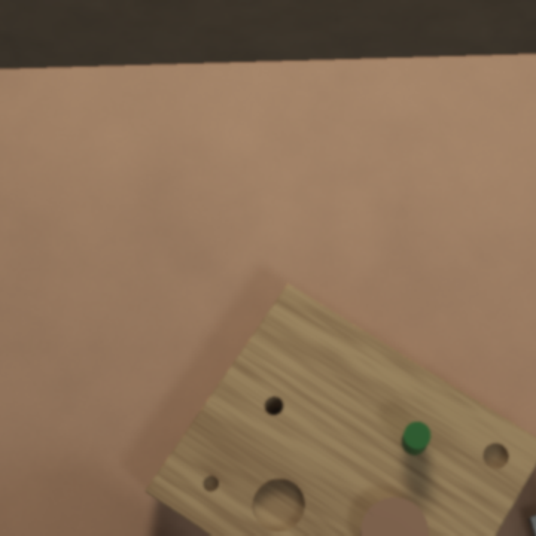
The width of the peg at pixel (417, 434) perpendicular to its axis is 0.9 cm.
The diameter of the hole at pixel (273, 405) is 0.6 cm.
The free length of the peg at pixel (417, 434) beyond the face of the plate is 1.5 cm.
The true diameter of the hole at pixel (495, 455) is 0.8 cm.
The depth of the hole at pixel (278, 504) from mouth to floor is 0.4 cm.
